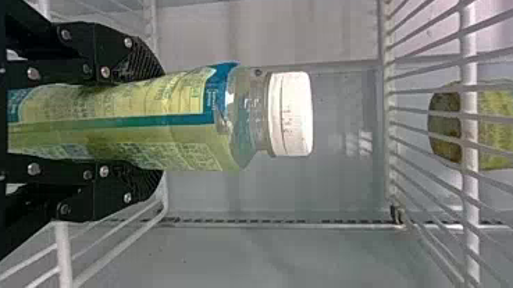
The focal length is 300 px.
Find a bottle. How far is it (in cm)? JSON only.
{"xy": [182, 121], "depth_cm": 14.2}
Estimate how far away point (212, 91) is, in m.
0.141
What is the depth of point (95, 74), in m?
0.134
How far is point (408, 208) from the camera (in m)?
0.346
